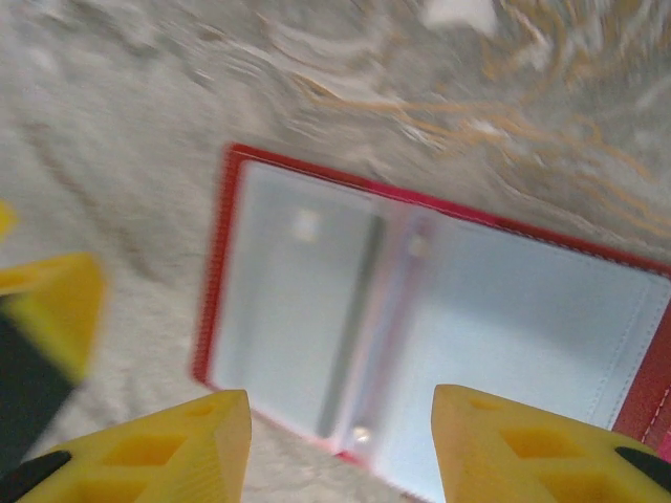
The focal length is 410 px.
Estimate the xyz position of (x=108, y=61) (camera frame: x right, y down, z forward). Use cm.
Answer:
(-10.3, -8.6, 18.3)

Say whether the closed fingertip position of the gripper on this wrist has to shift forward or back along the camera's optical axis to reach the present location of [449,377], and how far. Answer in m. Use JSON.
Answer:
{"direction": "forward", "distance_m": 0.043}

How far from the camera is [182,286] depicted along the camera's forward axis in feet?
0.604

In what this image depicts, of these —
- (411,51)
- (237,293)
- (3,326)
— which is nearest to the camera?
(3,326)

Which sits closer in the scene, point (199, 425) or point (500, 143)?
point (199, 425)

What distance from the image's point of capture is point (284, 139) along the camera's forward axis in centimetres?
15.0

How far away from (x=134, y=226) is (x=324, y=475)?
0.139 meters

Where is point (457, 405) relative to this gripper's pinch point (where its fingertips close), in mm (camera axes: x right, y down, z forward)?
(22, -6, -14)

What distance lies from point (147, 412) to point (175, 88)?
159 millimetres

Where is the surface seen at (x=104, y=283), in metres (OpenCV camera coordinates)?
(-0.082, 0.011, 0.143)

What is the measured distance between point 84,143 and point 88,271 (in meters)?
0.096

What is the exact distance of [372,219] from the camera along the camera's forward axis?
14.0 cm

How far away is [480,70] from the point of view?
119mm

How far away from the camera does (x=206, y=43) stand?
15.9cm

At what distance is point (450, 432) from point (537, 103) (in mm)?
91

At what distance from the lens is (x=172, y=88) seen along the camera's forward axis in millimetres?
170

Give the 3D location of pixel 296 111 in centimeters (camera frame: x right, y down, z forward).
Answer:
(-1.5, -5.0, 14.7)

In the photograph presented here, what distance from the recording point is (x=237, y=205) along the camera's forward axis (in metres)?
0.164

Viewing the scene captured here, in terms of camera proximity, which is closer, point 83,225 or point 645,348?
point 645,348

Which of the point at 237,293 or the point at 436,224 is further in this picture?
the point at 237,293

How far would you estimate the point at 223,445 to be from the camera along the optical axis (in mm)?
76

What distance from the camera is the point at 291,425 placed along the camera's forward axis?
0.554 feet

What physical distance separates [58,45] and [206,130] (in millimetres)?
101

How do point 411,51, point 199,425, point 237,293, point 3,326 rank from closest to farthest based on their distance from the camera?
point 199,425 < point 3,326 < point 411,51 < point 237,293

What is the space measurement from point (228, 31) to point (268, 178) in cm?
5.8

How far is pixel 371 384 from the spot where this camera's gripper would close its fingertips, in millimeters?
59

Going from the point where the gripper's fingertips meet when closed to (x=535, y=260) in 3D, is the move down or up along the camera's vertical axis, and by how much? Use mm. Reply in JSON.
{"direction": "up", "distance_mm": 33}
